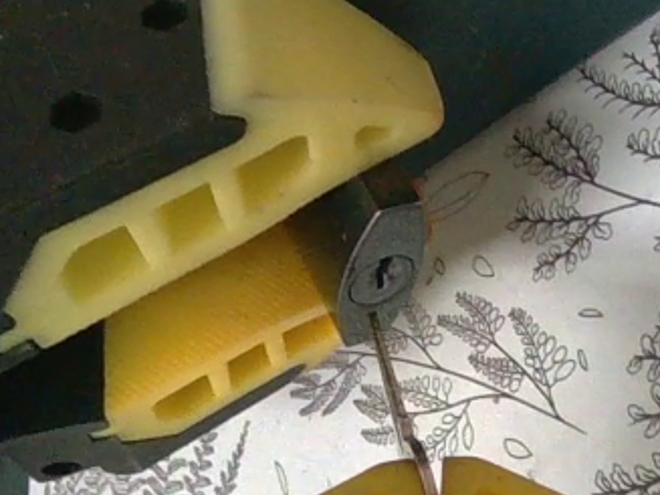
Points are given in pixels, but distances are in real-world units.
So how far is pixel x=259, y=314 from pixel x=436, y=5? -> 57mm
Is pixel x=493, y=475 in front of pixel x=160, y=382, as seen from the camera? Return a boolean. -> true
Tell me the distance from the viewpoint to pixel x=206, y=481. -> That's 223mm.
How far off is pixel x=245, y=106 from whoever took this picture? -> The camera is 90mm from pixel x=245, y=106.
